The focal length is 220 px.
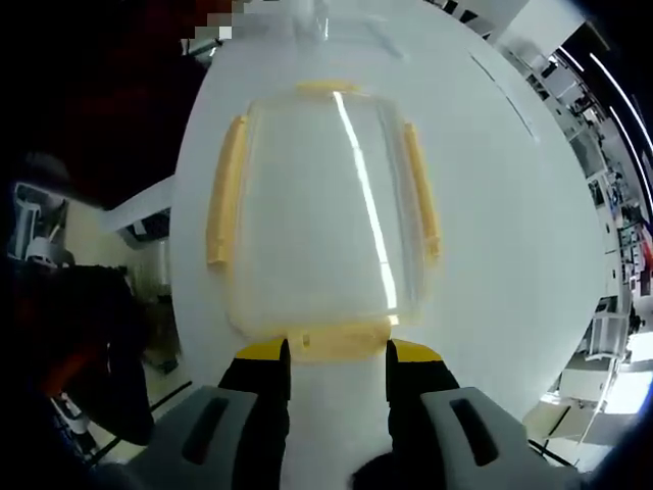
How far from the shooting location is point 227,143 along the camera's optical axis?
148 millimetres

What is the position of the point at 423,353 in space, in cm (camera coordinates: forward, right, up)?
(9.0, 4.1, -5.0)

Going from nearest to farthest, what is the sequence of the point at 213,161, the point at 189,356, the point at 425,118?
the point at 189,356, the point at 213,161, the point at 425,118

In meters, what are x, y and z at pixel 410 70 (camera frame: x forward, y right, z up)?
(0.219, 0.103, 0.257)

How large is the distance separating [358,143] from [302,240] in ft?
0.318

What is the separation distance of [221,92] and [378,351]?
288 mm

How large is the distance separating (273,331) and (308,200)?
3.71 inches

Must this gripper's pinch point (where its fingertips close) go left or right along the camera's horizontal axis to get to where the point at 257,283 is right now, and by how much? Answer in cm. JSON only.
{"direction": "left", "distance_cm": 6.6}

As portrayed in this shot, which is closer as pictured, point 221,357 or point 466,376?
point 221,357

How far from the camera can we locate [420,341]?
0.147m

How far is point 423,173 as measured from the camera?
172mm

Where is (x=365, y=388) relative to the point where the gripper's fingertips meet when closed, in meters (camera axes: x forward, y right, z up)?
(0.005, 0.008, -0.046)

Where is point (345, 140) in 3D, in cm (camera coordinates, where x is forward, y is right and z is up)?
(16.7, 0.5, 9.3)

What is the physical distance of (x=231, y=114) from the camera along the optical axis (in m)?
0.158

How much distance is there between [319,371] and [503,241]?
21.8 centimetres

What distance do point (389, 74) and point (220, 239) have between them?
27.4 cm

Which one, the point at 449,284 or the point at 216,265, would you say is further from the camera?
the point at 449,284

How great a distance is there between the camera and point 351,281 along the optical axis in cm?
14.7

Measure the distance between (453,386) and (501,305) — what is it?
162mm

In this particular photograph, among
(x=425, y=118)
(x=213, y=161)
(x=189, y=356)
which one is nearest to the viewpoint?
(x=189, y=356)

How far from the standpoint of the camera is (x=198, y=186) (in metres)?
0.141

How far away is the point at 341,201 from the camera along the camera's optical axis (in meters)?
0.156

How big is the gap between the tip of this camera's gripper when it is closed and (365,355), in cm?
2.0

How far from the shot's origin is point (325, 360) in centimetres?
13.0

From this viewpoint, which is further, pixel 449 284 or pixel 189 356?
pixel 449 284

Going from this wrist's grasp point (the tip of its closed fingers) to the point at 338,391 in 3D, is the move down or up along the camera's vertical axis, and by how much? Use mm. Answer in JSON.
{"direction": "down", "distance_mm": 45}

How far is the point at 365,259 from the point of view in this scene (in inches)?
5.96
